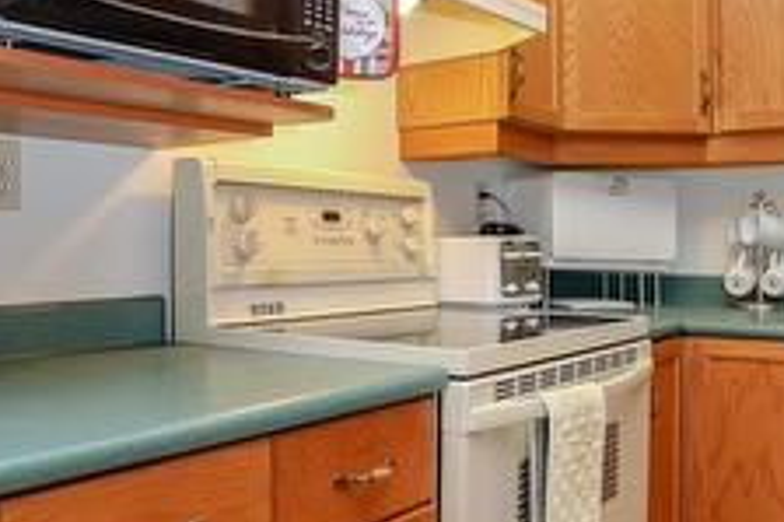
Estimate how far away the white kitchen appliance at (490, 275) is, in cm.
224.4
